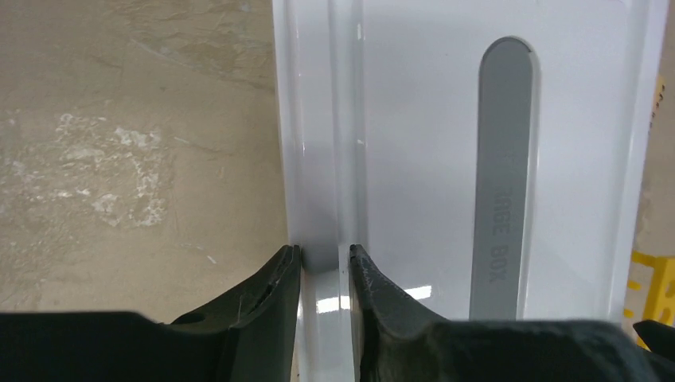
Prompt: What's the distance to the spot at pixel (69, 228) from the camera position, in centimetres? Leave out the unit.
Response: 24.4

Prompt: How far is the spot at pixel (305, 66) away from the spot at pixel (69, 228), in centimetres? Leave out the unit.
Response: 22.8

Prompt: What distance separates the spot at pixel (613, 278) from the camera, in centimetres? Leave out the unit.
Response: 20.9

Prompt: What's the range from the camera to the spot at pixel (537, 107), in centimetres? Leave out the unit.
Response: 17.3

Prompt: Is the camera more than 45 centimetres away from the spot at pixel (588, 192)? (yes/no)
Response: No.

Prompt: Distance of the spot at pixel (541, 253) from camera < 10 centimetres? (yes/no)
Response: No.

